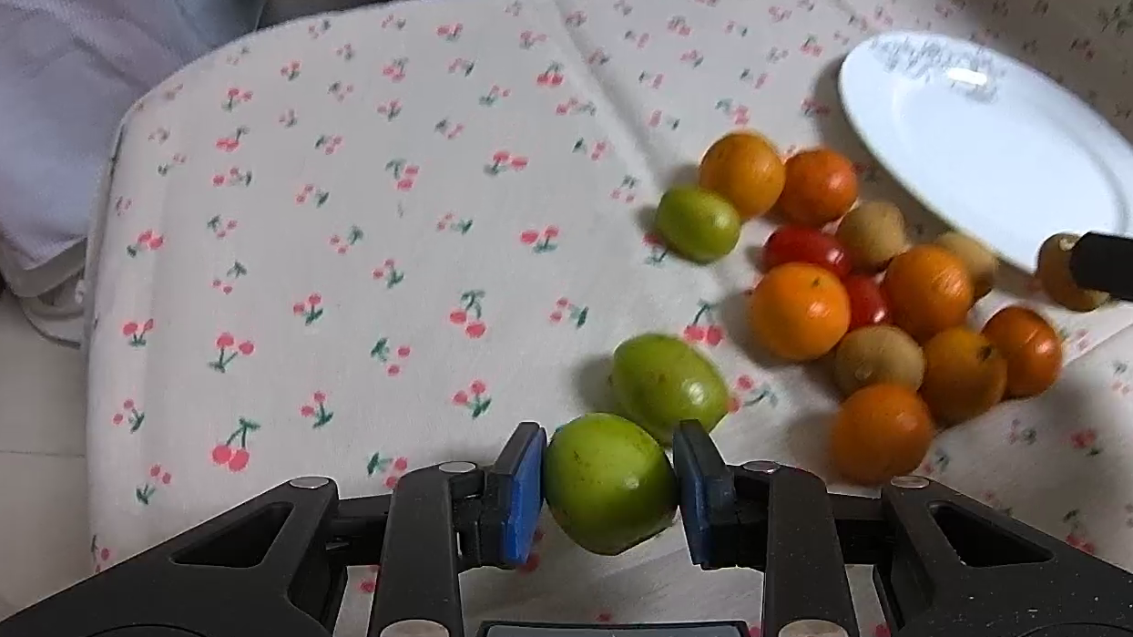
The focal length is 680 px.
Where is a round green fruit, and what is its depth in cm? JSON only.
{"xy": [611, 489], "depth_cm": 12.7}
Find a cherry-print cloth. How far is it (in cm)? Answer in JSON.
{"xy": [373, 242], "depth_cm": 24.0}
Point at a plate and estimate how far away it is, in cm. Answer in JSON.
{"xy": [975, 131], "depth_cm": 32.4}
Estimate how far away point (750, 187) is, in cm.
24.7
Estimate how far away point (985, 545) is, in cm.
7.8
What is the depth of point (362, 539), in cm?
9.1
